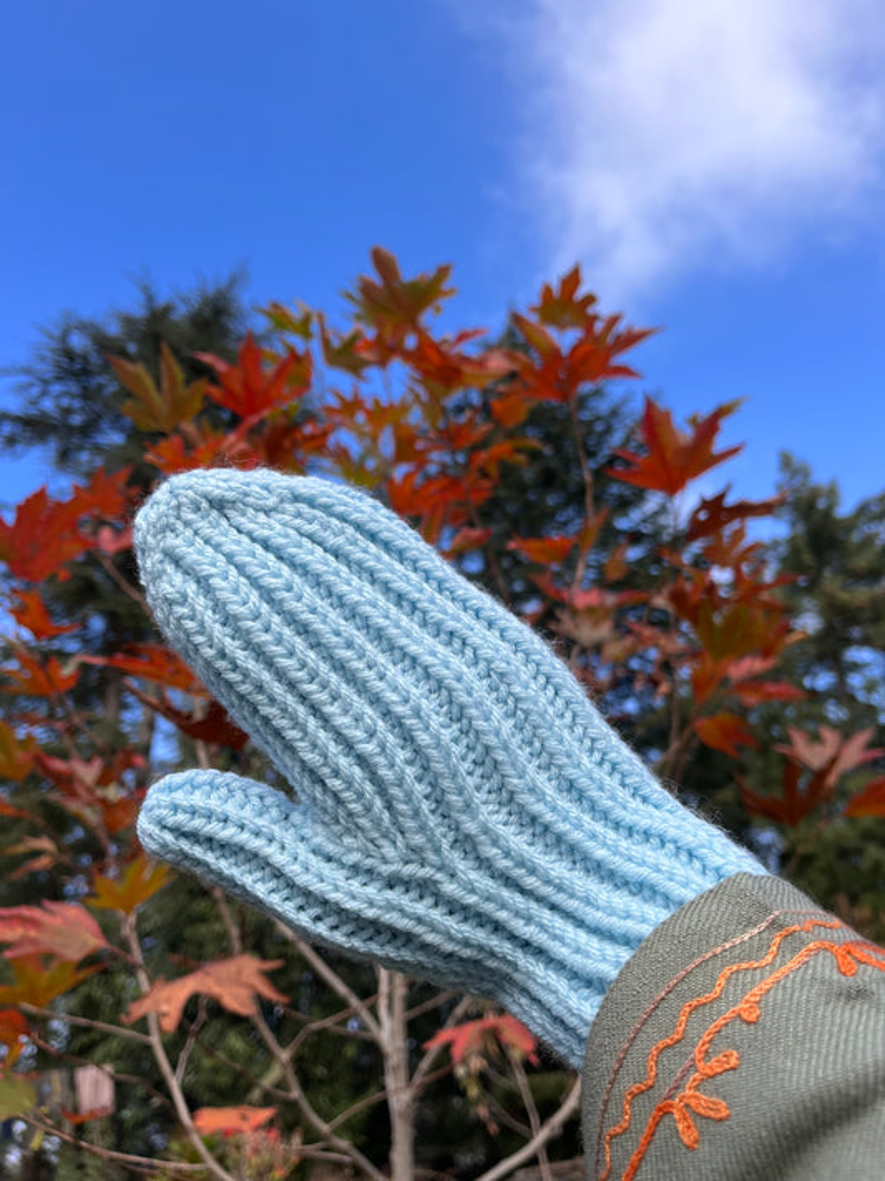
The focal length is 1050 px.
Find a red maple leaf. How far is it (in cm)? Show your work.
Pixel: (674, 450)
Edge pixels: (616, 477), (739, 404)
Apparent size = sqrt((739 - 616)**2 + (477 - 404)**2) = 143 px
True size ~ 8.7 cm
Distance from the camera = focal length * true size / apparent size = 1050 * 8.7 / 143 = 63.9 cm
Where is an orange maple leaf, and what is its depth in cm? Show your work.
Pixel: (210, 984)
Edge pixels: (125, 1014), (281, 965)
Apparent size = sqrt((281 - 125)**2 + (1014 - 965)**2) = 164 px
True size ~ 9.3 cm
Distance from the camera = focal length * true size / apparent size = 1050 * 9.3 / 164 = 59.5 cm
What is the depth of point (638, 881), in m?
0.394
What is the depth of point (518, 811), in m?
0.414
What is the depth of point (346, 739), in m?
0.406
